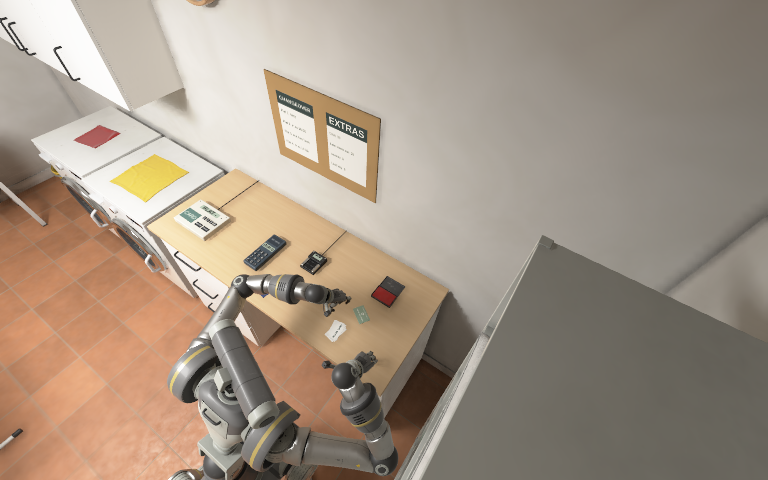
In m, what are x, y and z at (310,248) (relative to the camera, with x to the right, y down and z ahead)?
(-0.389, 0.045, 1.896)

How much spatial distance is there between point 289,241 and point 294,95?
75.0 centimetres

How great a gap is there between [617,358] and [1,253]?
159.47 inches

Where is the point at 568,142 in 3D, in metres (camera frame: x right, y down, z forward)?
(0.519, -0.274, 1.008)

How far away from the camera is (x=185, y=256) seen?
195.2 centimetres

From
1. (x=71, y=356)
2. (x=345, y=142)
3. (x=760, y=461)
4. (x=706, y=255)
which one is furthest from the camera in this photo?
(x=71, y=356)

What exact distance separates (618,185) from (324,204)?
1357 mm

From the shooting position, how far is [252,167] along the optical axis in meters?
2.135

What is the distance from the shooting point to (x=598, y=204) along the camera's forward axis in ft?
3.521

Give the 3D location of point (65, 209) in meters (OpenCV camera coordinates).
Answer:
(-2.785, -0.267, 3.133)

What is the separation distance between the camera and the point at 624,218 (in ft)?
3.463

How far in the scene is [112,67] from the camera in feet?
5.454

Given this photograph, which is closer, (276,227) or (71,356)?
(276,227)

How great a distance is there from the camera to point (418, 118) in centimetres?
124.2

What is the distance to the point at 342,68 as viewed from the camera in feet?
4.234

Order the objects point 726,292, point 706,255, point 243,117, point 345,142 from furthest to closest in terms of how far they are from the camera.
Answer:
point 243,117, point 345,142, point 706,255, point 726,292

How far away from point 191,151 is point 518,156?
2248 millimetres

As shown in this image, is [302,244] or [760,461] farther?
[302,244]

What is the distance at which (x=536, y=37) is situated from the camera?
0.890m

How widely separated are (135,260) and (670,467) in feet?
10.968

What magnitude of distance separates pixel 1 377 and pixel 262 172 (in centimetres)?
210.1

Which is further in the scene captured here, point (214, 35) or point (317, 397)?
point (317, 397)

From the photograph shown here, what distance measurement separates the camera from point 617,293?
62.6 centimetres
